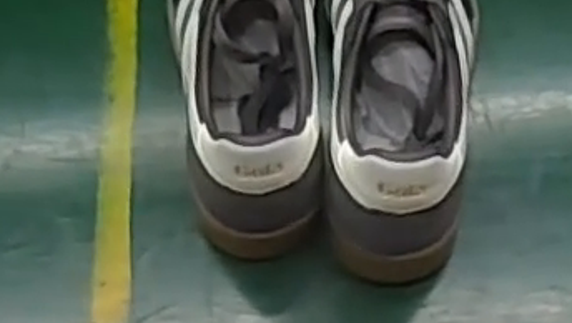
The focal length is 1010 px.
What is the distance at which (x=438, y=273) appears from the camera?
1.884ft

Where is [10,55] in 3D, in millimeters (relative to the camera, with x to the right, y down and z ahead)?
(-182, -70, 671)

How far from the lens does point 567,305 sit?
22.34 inches

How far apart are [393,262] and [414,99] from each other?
0.305ft

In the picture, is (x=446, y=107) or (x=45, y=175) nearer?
(x=446, y=107)

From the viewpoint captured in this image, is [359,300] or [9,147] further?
[9,147]

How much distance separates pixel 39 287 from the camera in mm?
589

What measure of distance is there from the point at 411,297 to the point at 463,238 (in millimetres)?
48

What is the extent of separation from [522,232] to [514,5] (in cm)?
18.2

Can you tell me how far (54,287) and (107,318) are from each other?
41 mm

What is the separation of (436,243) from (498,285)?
4.9 cm

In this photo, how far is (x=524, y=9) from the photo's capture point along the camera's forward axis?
27.39 inches

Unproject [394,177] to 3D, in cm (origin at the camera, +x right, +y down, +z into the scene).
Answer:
(5.5, 0.8, 50.8)

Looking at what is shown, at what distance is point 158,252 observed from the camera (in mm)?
594

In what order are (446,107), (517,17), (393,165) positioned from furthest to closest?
(517,17)
(446,107)
(393,165)

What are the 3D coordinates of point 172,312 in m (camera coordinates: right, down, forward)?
(-0.064, 0.085, 0.573)

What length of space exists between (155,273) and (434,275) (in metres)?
0.160

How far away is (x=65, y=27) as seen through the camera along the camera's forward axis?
2.250 feet

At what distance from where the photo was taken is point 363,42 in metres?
0.564

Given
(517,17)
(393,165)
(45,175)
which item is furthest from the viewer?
(517,17)

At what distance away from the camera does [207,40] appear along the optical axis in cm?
56.4

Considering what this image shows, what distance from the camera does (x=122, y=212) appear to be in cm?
60.8

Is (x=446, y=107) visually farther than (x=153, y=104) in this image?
No
